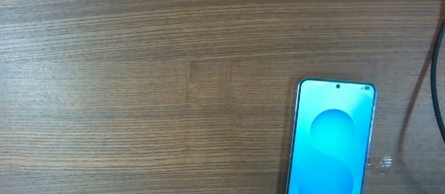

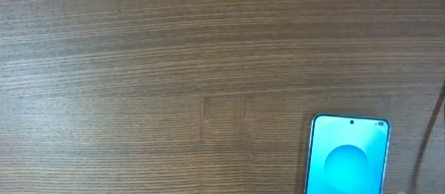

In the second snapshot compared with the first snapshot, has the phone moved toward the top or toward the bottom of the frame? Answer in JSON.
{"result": "toward the bottom"}
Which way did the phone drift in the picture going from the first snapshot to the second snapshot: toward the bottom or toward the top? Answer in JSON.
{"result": "toward the bottom"}
